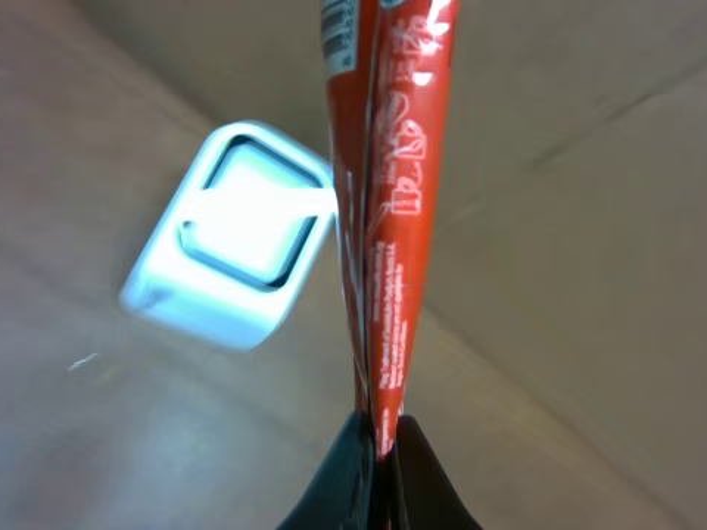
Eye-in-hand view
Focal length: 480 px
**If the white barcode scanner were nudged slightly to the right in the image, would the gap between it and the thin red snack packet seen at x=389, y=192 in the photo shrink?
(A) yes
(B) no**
A

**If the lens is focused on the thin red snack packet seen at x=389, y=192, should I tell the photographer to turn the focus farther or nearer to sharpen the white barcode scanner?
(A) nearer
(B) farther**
B

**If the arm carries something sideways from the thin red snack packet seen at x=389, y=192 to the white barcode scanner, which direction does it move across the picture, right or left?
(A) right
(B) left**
B

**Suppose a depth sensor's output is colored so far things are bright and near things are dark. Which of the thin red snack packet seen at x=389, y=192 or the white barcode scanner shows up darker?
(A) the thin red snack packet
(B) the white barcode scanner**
A

